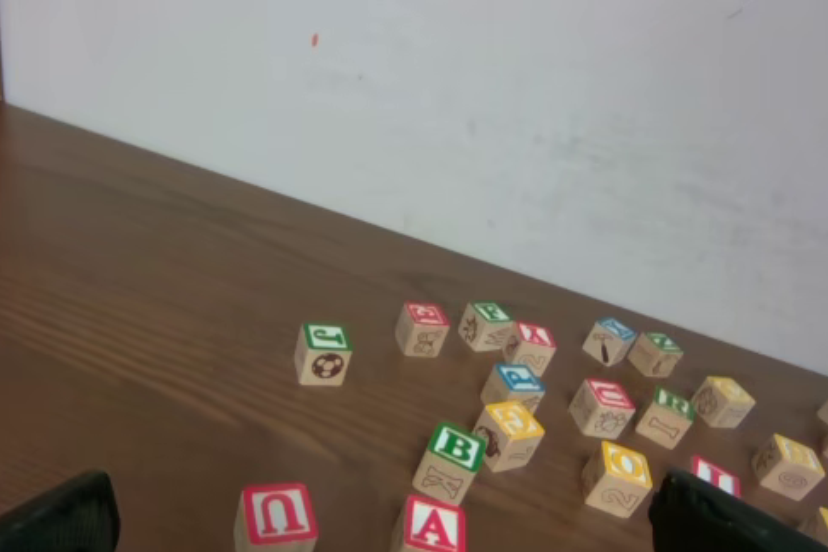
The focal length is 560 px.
**Before grasping the wooden cube at (276, 534), what lateral and vertical alignment move is needed? Answer in centimeters. Roughly is fine.**
left: 4 and down: 12

**How deep is the wooden cube at (276, 534) relative to the fingertips, in the gripper's pointing direction? Answer in centimeters. Roughly is fine.**
10

**how far till the fingertips are even with the yellow-faced cube at (617, 479)
Answer in centimeters. Roughly is fine.**
18

**Give the horizontal offset in the image from the fingertips to the yellow-faced cube at (617, 479). Answer in centimeters. Roughly is fine.**
right: 14

